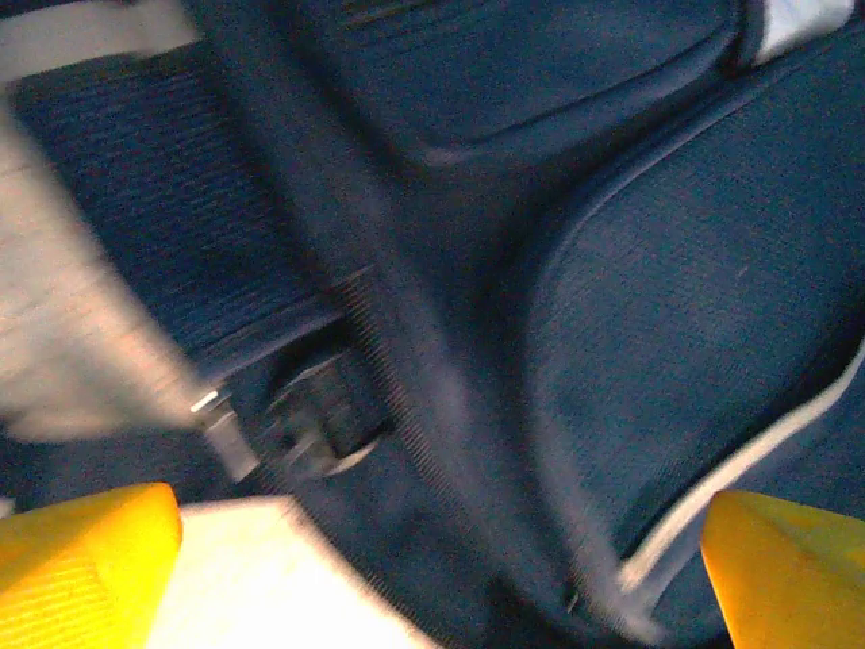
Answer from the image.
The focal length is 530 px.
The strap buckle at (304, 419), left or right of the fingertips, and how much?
Roughly 3.5 centimetres left.
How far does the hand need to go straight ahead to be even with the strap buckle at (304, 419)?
4.2 centimetres or so.
